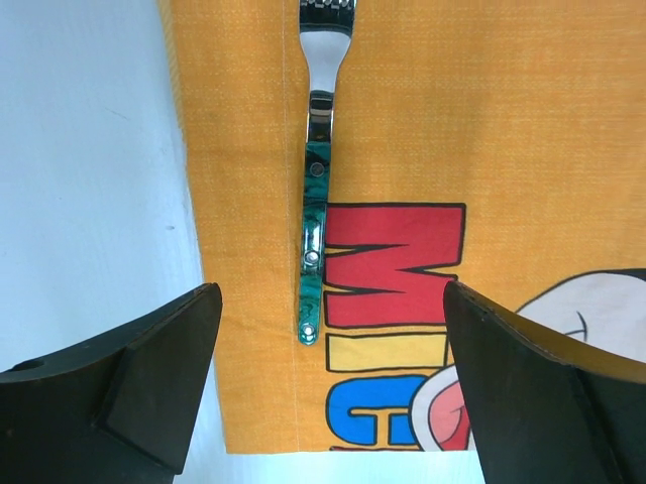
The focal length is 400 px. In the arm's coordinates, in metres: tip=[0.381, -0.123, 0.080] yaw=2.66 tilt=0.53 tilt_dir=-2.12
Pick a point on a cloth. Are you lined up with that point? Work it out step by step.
Cloth: pixel (490, 143)
Going straight down, the gripper lands at: (327, 243)
Gap right in the picture ≈ 0.079 m
Gap up in the picture ≈ 0.048 m
Picture right, in the arm's axes = (cos(yaw), sin(yaw)) = (cos(2.66), sin(2.66)) = (-0.886, 0.463)
Picture up, in the arm's axes = (-sin(yaw), cos(yaw)) = (-0.463, -0.886)
Move = gap right × picture right + gap up × picture up = 0.079 × (-0.886, 0.463) + 0.048 × (-0.463, -0.886) = (-0.092, -0.006) m
Target = tip + move = (0.381, -0.123) + (-0.092, -0.006) = (0.289, -0.129) m
Length of the move = √((-0.092)² + (-0.006)²) = 0.092 m
Lined up (within 0.02 m)? 0.092 ≥ 0.02, so no
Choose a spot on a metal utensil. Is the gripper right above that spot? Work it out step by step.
Metal utensil: pixel (326, 19)
Going straight down, the gripper lands at: (327, 243)
Gap right in the picture ≈ 0.001 m
Gap up in the picture ≈ 0.101 m
Picture right, in the arm's axes = (cos(yaw), sin(yaw)) = (cos(2.66), sin(2.66)) = (-0.886, 0.463)
Picture up, in the arm's axes = (-sin(yaw), cos(yaw)) = (-0.463, -0.886)
Move = gap right × picture right + gap up × picture up = 0.001 × (-0.886, 0.463) + 0.101 × (-0.463, -0.886) = (-0.048, -0.089) m
Target = tip + move = (0.381, -0.123) + (-0.048, -0.089) = (0.333, -0.212) m
Length of the move = √((-0.048)² + (-0.089)²) = 0.101 m
Lined up (within 0.02 m)? 0.101 ≥ 0.02, so no
